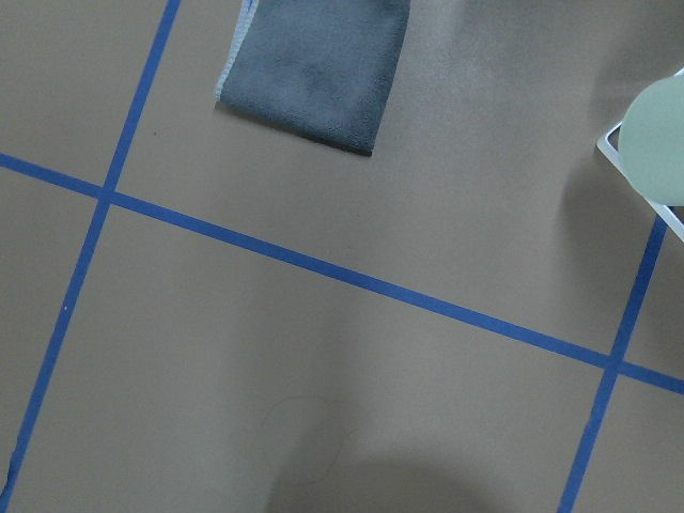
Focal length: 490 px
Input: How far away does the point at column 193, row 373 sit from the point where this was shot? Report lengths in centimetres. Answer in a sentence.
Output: It's roughly 37.4 centimeters from the lens.
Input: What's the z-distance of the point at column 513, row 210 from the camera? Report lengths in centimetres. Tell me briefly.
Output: 36.2 centimeters.
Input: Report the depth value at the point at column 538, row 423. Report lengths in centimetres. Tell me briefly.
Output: Roughly 35.8 centimeters from the viewpoint.
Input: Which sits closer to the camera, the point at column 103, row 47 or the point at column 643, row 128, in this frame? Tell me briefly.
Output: Closer: the point at column 643, row 128
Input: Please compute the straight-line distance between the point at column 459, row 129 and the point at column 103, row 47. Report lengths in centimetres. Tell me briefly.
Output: Around 28.2 centimeters, point to point.
